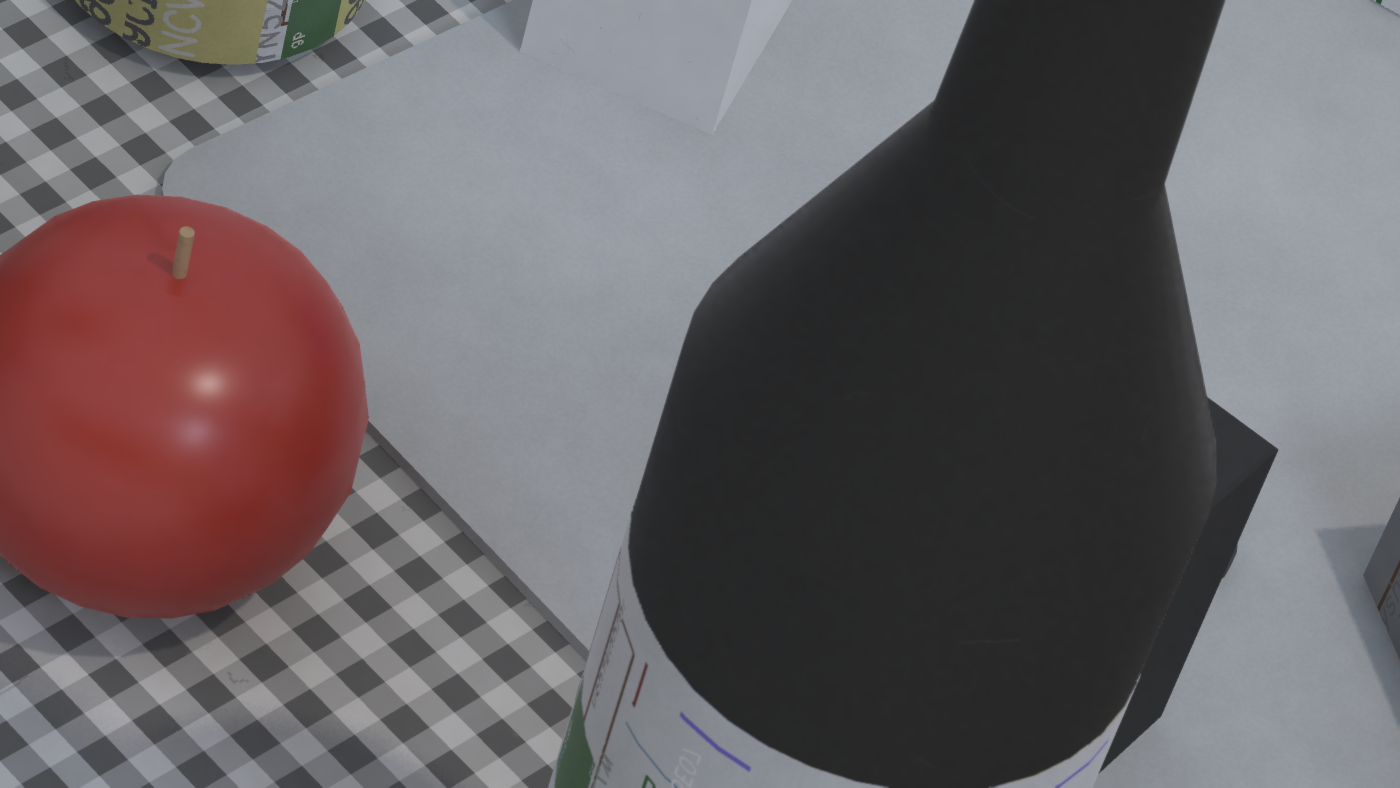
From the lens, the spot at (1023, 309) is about 65.9 cm away.
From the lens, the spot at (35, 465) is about 84.7 cm away.
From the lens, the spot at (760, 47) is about 100.8 cm away.
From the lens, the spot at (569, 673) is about 90.1 cm away.
